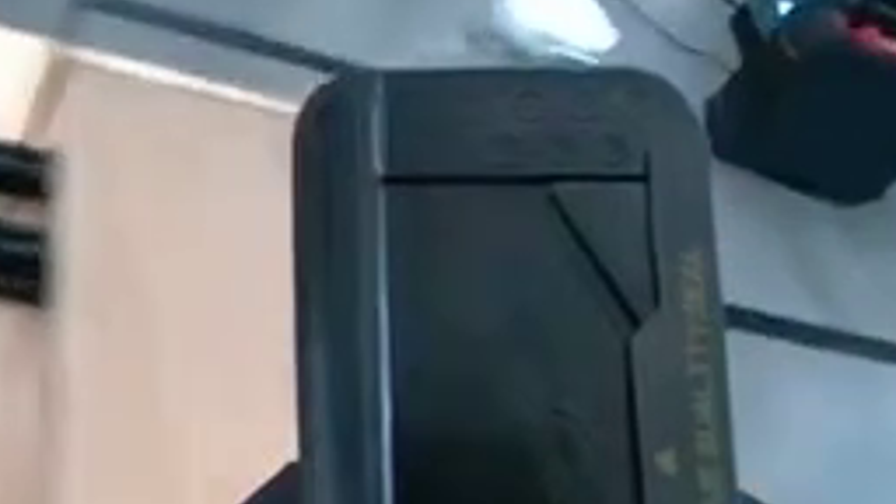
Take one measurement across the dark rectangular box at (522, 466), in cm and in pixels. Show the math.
Real size ≈ 3.2 cm
Opposite edges: (298, 474), (732, 460)
Size in the image = √((732 − 298)² + (474 − 460)²) = 434 px
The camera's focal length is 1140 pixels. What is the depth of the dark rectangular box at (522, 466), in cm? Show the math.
Depth = focal length × real size ÷ size in the image = 1140 × 3.2 ÷ 434 = 8.4 cm
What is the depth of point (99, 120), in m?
0.438
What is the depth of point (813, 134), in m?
2.658
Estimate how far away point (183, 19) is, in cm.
214.6
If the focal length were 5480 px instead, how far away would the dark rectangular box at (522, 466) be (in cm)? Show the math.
Depth = focal length × real size ÷ size in the image = 5480 × 3.2 ÷ 434 = 40.4 cm
